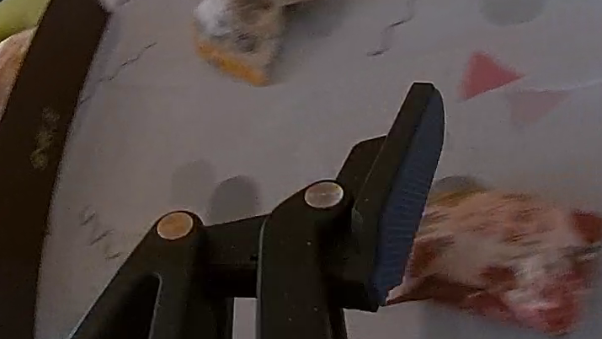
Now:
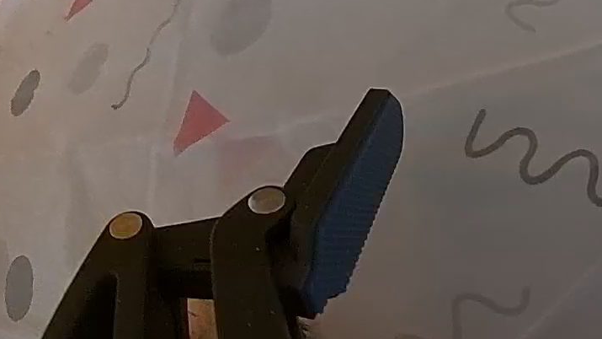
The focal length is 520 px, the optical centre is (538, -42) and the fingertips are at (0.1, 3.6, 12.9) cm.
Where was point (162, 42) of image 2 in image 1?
[425, 5]
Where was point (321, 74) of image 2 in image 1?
out of view
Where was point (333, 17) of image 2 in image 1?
out of view
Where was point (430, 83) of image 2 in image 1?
out of view
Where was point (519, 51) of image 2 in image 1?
out of view
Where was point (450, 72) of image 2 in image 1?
out of view
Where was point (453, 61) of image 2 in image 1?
out of view
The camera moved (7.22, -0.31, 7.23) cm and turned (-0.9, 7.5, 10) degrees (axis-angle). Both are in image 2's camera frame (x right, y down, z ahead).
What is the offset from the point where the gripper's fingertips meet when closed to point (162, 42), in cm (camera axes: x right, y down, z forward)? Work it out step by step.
In image 1: (425, 5)
Lens distortion: too large to triangulate
Depth ≈ 17.3 cm
Right of the camera ≈ -15.7 cm
Down from the camera ≈ 3.5 cm
From the fingertips = (right, down, depth) − fingertips = (-15.7, 3.5, 17.3) − (0.1, 3.6, 12.9) = (-15.8, -0.1, 4.4) cm
Would the fingertips close on that exact spot? no
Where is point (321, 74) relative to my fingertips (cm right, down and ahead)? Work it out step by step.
In image 1: out of view, so can't triangulate
Depth ≈ 14.8 cm
Right of the camera ≈ -6.7 cm
Down from the camera ≈ 3.6 cm
From the fingertips = (right, down, depth) − fingertips = (-6.7, 3.6, 14.8) − (0.1, 3.6, 12.9) = (-6.8, 0.0, 1.9) cm
Would the fingertips close on that exact spot? no
